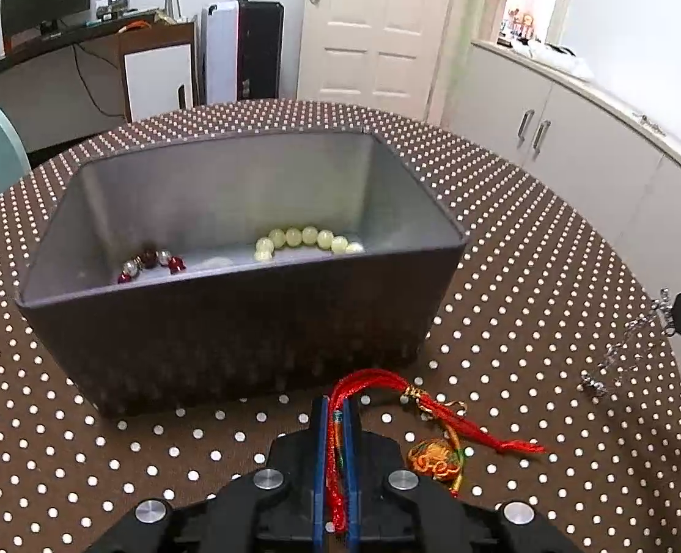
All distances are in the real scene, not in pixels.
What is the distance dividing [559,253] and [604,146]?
74.1 cm

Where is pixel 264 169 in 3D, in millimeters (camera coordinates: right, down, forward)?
(-37, -53, 177)

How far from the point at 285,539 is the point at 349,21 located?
2.22m

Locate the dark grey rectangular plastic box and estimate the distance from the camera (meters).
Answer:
(236, 310), 0.106 meters

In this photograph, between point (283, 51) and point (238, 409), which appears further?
point (283, 51)

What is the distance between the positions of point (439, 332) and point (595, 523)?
12.3 cm

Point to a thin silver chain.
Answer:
[621, 347]

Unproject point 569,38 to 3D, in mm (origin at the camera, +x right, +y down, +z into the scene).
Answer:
(935, -1008, 1098)

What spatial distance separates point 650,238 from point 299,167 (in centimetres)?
85.8

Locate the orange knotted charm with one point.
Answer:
(434, 457)

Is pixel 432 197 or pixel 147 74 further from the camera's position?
pixel 147 74

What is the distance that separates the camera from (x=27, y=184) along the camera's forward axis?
0.25m

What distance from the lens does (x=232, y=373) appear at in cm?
12.8

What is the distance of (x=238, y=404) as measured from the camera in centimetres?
14.0

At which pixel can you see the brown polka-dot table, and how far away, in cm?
(28,439), 10.8 cm

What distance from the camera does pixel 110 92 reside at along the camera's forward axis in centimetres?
161.8

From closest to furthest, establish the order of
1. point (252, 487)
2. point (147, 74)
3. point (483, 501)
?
point (252, 487), point (483, 501), point (147, 74)

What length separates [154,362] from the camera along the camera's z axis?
111 mm

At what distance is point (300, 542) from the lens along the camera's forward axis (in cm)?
6.2

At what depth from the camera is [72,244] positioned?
123 mm

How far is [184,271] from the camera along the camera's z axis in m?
0.18
